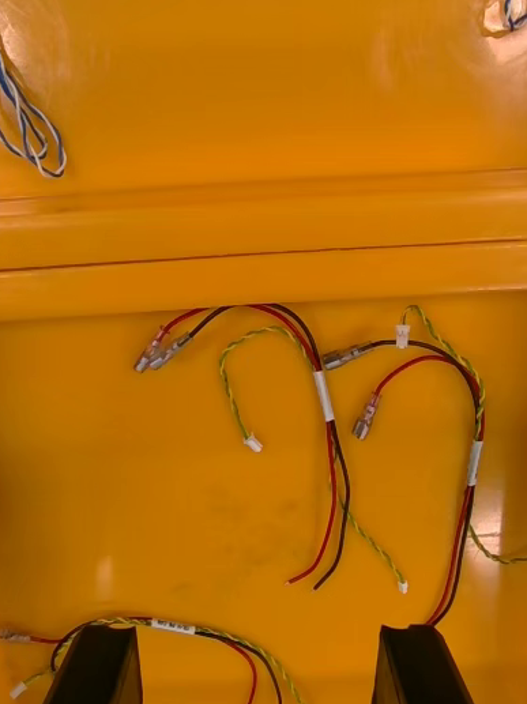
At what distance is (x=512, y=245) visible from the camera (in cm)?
16.2

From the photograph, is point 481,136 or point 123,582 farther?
point 123,582

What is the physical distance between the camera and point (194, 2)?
196 mm

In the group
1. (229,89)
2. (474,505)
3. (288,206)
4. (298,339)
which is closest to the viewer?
(288,206)

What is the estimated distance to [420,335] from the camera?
23.5 cm

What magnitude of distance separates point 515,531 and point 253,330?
169 millimetres

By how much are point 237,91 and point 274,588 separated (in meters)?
0.232

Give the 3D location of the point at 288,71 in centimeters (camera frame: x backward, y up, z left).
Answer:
(-20.4, 10.4, -0.9)

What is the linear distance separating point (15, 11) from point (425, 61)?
15.0 cm

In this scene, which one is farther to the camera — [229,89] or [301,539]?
[301,539]

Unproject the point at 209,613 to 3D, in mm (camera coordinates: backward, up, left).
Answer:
(-279, -140, 29)

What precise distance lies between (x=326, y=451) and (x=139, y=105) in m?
0.165

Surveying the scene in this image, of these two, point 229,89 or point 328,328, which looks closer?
point 229,89

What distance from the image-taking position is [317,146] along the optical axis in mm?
212

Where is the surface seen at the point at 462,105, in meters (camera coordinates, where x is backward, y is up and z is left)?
(-0.209, 0.094, -0.076)

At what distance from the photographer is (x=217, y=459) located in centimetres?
25.1

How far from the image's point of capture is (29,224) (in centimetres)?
15.9

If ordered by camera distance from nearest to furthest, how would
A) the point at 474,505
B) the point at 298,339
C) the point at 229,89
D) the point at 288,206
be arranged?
the point at 288,206 → the point at 229,89 → the point at 298,339 → the point at 474,505

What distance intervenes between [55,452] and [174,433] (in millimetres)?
58

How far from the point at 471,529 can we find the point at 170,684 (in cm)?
18.9

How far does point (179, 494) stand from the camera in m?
0.257

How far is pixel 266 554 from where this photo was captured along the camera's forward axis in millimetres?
268

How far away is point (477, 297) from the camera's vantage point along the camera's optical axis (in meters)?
0.230
